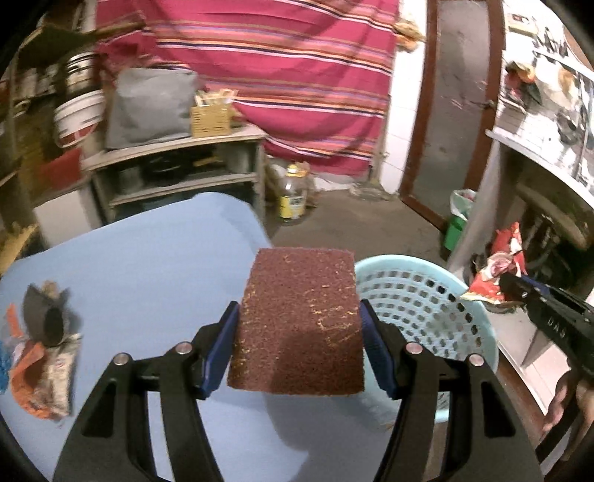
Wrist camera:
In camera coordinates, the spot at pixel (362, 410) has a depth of 17 centimeters.
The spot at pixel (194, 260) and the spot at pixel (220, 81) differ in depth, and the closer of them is the spot at pixel (194, 260).
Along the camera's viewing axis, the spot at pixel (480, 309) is 25 centimeters out.
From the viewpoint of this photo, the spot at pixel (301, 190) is 125 centimeters away.
